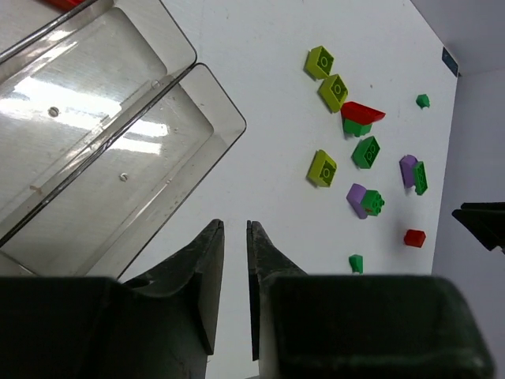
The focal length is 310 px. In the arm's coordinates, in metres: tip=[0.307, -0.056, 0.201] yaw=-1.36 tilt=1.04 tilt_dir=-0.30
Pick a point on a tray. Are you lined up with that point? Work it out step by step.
Tray: pixel (130, 75)
Going straight down, the gripper lands at: (115, 205)
Offset right in the picture ≈ 0.013 m
Offset up in the picture ≈ 0.124 m
Picture right, in the arm's axes = (cos(yaw), sin(yaw)) = (cos(-1.36), sin(-1.36)) = (0.209, -0.978)
Picture up, in the arm's axes = (-sin(yaw), cos(yaw)) = (0.978, 0.209)
Move = offset right × picture right + offset up × picture up = 0.013 × (0.209, -0.978) + 0.124 × (0.978, 0.209) = (0.124, 0.013) m
Target = tip + move = (0.307, -0.056) + (0.124, 0.013) = (0.431, -0.043) m
Distance to move = √(0.124² + 0.013²) = 0.125 m
Lined up (within 0.02 m)? 0.125 ≥ 0.02, so no
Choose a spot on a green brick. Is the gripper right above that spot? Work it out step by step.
Green brick: pixel (323, 167)
Going straight down, the gripper lands at: (115, 205)
Offset right in the picture ≈ 0.292 m
Offset up in the picture ≈ 0.042 m
Picture right, in the arm's axes = (cos(yaw), sin(yaw)) = (cos(-1.36), sin(-1.36)) = (0.209, -0.978)
Picture up, in the arm's axes = (-sin(yaw), cos(yaw)) = (0.978, 0.209)
Move = offset right × picture right + offset up × picture up = 0.292 × (0.209, -0.978) + 0.042 × (0.978, 0.209) = (0.102, -0.277) m
Target = tip + move = (0.307, -0.056) + (0.102, -0.277) = (0.409, -0.333) m
Distance to move = √(0.102² + (-0.277)²) = 0.295 m
Lined up (within 0.02 m)? 0.295 ≥ 0.02, so no
